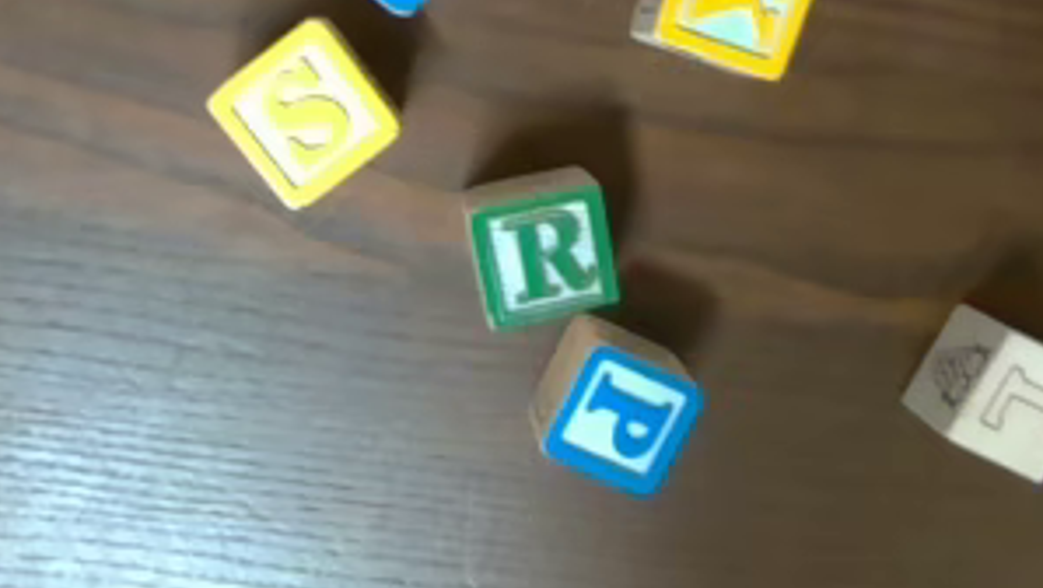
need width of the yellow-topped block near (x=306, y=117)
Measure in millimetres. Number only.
30
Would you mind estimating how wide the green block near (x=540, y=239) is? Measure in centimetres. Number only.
3
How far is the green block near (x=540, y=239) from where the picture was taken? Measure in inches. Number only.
10
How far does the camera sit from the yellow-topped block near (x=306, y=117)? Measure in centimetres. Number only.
24
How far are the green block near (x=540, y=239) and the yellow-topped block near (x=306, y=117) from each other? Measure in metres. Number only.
0.06
